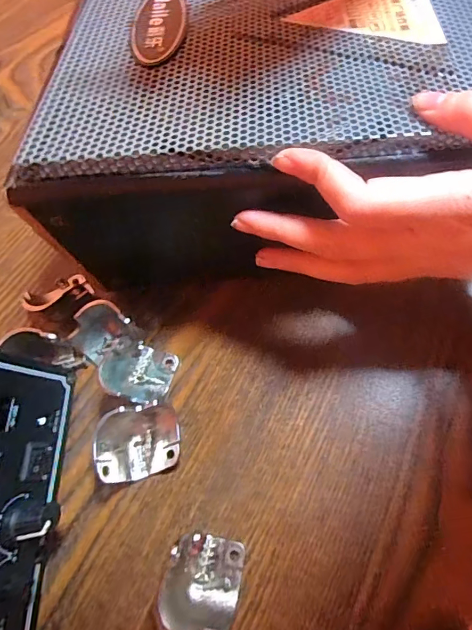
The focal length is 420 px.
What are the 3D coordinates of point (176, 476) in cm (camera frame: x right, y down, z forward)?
(-2.3, 7.0, 22.6)

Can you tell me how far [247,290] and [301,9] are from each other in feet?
0.520

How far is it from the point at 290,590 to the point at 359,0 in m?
0.281

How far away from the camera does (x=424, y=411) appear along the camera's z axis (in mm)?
208

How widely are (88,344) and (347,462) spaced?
0.147 metres

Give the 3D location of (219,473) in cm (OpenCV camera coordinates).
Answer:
(-0.3, 6.9, 22.2)

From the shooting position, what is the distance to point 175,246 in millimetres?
255

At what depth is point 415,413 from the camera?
20.9 cm

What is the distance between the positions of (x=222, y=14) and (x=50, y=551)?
26.5 centimetres

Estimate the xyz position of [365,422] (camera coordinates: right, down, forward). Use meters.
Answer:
(0.067, 0.050, 0.214)

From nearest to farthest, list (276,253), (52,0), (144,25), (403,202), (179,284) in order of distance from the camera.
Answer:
1. (403,202)
2. (276,253)
3. (144,25)
4. (179,284)
5. (52,0)

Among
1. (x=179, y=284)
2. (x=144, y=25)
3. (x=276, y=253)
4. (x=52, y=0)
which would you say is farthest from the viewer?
(x=52, y=0)

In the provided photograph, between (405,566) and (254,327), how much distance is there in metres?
0.127

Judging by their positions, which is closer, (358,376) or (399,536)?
(399,536)

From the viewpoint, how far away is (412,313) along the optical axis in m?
0.223

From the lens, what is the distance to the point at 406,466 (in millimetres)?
204

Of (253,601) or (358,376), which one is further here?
(358,376)

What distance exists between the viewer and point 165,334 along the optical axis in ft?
0.829

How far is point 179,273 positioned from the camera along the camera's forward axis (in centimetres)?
25.7

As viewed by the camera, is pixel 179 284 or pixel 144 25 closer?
pixel 144 25

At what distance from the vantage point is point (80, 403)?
249 mm

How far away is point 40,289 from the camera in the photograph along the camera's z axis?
0.913 ft

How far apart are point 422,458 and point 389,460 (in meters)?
0.016
